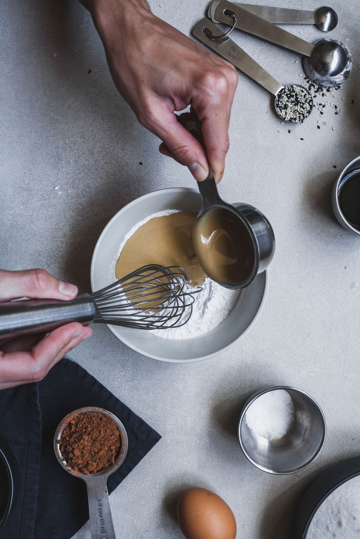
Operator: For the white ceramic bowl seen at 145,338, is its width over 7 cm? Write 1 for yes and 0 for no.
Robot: 1
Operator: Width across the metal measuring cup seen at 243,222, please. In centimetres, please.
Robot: 5.3 cm
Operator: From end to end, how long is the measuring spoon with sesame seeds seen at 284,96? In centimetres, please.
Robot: 12.4 cm
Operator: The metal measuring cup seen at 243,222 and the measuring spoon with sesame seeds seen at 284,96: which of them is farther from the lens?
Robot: the measuring spoon with sesame seeds
